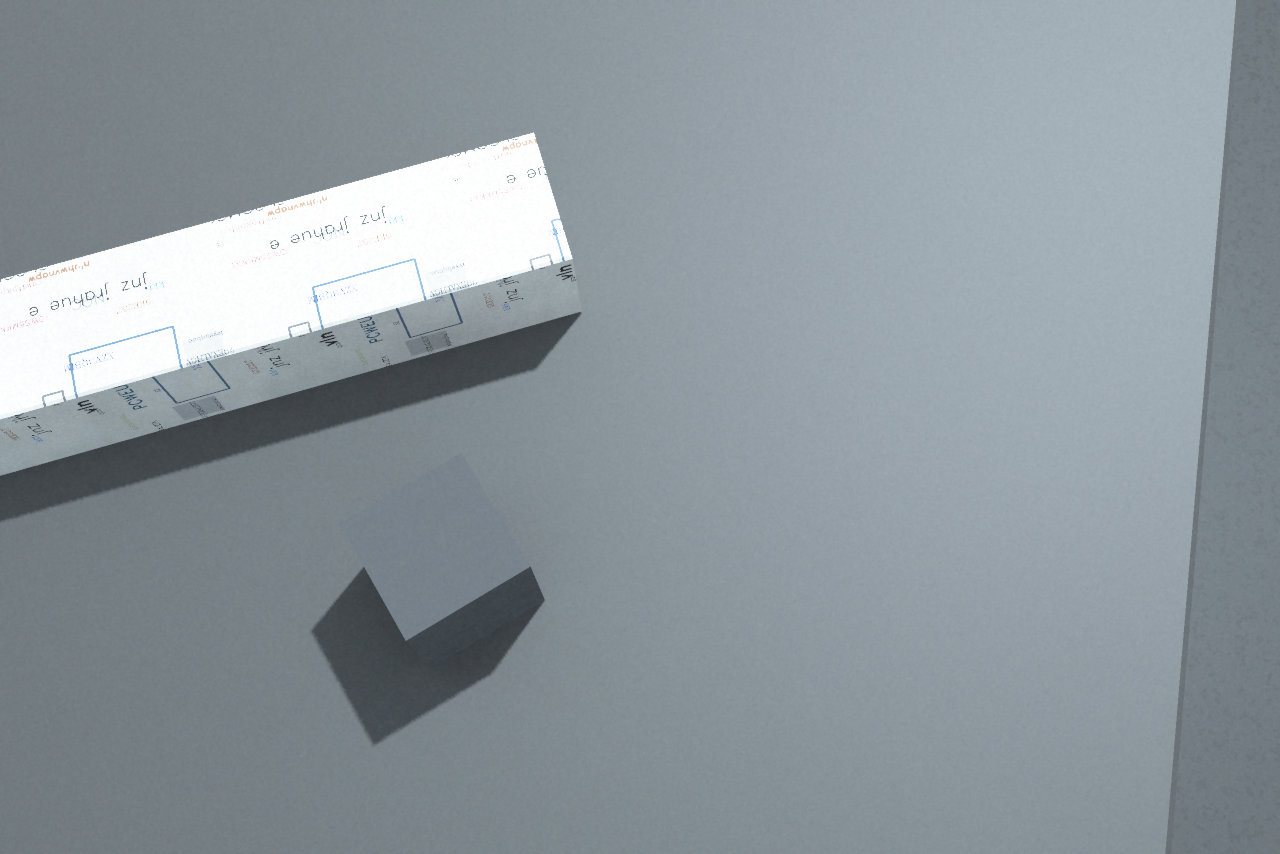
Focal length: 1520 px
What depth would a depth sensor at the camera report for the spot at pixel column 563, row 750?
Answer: 41.1 centimetres
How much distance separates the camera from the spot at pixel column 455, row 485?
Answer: 39.9 centimetres
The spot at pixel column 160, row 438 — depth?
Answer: 44.7 centimetres
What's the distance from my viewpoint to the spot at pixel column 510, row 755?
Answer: 41.1 centimetres
